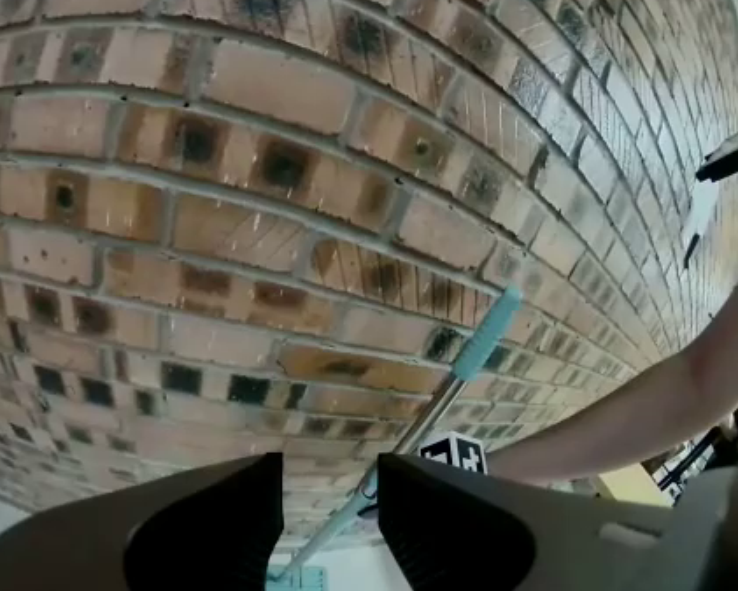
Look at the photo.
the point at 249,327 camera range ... 24.7 centimetres
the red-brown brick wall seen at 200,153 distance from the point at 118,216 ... 9.0 centimetres
